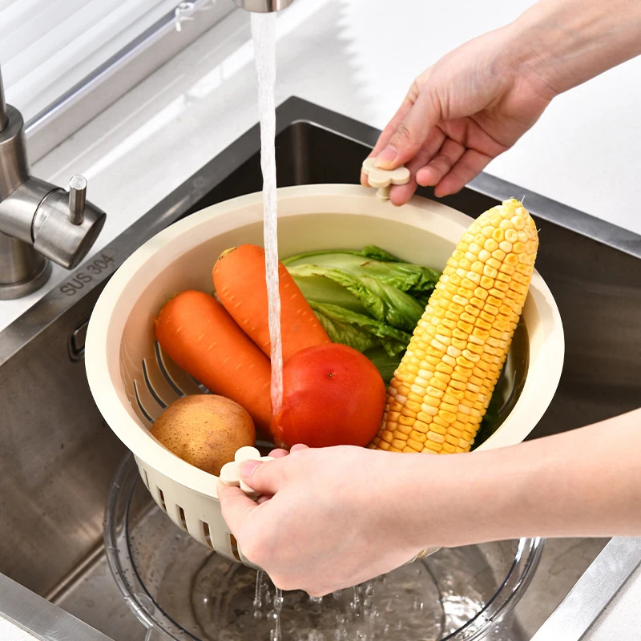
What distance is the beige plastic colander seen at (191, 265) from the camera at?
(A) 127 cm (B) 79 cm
B
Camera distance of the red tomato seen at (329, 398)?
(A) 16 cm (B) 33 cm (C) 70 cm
C
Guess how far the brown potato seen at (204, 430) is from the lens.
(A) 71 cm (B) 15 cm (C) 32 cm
A
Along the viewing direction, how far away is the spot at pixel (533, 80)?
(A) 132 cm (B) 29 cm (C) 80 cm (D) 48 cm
C
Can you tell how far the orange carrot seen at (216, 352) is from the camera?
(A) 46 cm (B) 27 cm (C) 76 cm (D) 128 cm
C
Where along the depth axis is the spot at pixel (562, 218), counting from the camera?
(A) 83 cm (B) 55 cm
A
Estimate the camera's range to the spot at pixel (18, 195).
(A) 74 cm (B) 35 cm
A
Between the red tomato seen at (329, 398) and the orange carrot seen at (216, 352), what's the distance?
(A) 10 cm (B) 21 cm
A
